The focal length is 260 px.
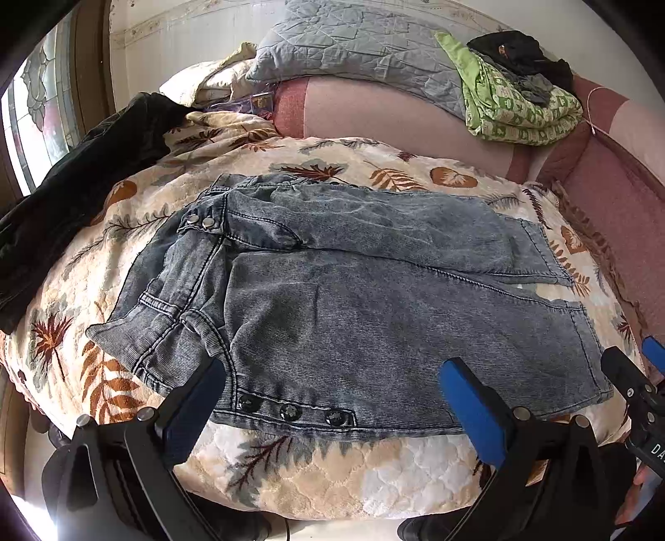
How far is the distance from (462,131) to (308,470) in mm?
773

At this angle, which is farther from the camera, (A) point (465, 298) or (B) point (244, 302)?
(A) point (465, 298)

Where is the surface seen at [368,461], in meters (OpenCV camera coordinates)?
(0.029, 0.133, 0.160)

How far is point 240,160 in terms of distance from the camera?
0.45m

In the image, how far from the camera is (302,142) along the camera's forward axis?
21.39 inches

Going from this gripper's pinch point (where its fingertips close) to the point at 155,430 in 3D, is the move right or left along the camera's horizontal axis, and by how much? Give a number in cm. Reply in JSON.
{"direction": "left", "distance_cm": 5.5}

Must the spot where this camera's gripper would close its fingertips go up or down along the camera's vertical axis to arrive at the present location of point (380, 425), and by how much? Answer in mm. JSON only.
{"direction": "down", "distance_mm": 66}

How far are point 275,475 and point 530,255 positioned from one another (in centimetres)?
45.9

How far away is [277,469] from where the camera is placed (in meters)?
0.15

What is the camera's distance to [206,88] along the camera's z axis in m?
0.49

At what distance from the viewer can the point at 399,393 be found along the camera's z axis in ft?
0.60

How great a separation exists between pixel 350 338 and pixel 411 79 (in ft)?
2.13

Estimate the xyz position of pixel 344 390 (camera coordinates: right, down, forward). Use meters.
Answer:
(0.010, 0.078, 0.182)

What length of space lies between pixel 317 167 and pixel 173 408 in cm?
46.5

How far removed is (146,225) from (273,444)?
337 millimetres

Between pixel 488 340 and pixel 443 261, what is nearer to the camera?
pixel 488 340

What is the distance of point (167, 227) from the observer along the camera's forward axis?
0.902 feet

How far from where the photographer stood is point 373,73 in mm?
473

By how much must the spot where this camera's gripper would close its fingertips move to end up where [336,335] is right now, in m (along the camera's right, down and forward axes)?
(0.005, 0.006, 0.080)

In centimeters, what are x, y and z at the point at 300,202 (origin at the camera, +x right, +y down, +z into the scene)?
(-3.7, -10.1, 29.4)

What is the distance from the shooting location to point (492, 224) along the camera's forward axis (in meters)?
0.32

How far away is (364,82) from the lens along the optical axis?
509 mm

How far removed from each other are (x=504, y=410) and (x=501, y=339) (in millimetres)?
190

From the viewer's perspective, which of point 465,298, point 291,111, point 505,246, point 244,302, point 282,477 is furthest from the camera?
point 291,111

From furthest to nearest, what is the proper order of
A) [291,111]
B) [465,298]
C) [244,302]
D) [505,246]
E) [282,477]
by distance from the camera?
1. [291,111]
2. [505,246]
3. [465,298]
4. [244,302]
5. [282,477]

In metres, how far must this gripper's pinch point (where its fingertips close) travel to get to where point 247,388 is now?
0.08

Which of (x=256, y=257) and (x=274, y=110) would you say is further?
(x=274, y=110)
